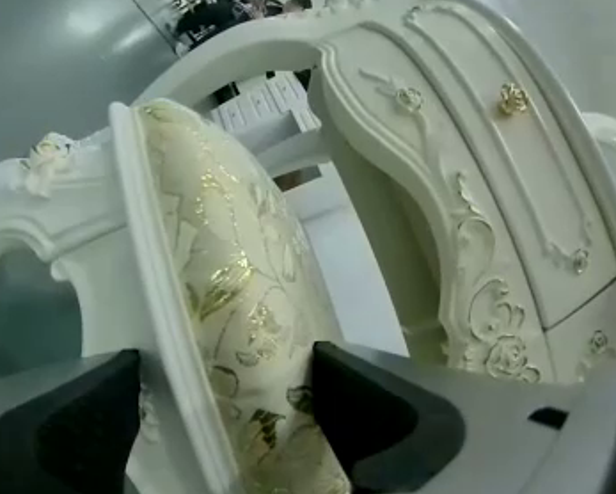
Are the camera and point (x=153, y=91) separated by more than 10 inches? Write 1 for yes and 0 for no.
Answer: 1
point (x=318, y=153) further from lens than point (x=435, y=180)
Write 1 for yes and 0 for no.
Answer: 1
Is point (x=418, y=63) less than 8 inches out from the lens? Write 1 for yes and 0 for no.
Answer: 0
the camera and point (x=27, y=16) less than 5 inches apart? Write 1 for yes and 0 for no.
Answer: 0
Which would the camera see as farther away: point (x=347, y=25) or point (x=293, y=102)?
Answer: point (x=293, y=102)
